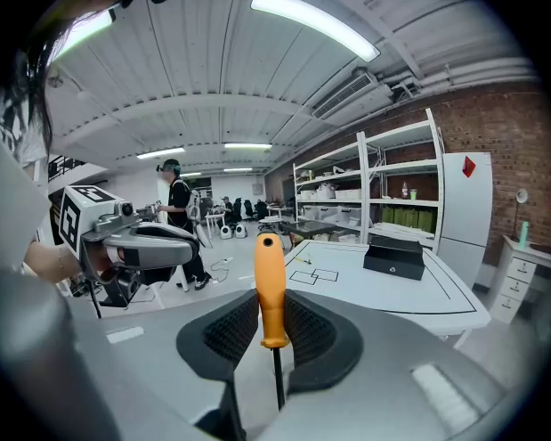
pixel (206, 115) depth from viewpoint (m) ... 2.20
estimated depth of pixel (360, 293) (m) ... 0.37
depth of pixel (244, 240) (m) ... 3.84
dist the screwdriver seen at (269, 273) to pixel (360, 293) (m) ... 0.44
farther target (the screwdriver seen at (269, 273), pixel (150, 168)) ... pixel (150, 168)
